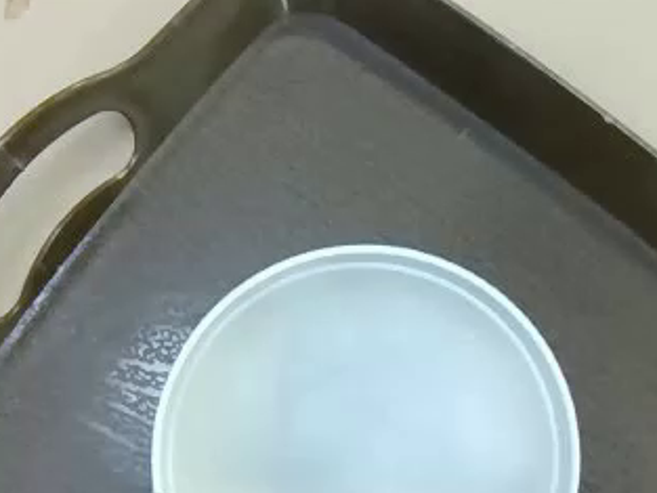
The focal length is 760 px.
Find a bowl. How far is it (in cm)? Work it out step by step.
Pixel: (366, 456)
Edges: (152, 460), (580, 460)
Span in the image = 580 - 152 = 428 px
Actual span ≈ 11.4 cm
Distance from the camera = focal length · actual span / span in the image = 760 · 11.4 / 428 = 20.2 cm
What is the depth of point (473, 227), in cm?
26.5
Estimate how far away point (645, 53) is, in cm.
28.9
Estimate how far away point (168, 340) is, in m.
0.245
